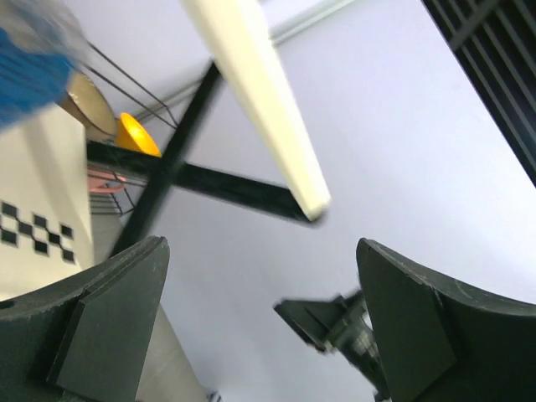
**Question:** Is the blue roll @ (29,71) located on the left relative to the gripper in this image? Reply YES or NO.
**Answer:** YES

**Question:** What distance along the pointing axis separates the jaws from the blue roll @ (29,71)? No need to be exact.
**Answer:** 0.05 m

